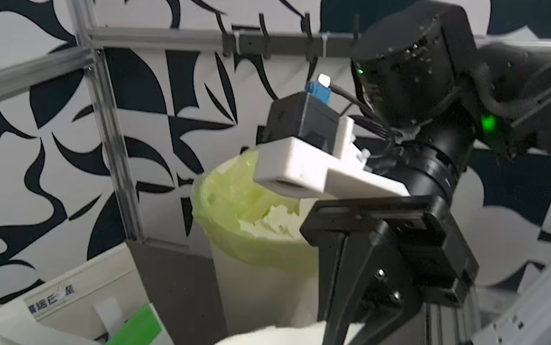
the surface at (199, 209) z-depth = 493 millimeters
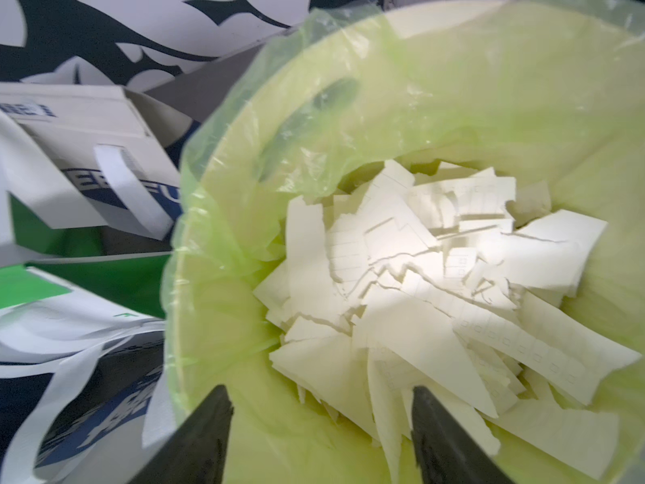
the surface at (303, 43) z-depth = 131 millimeters
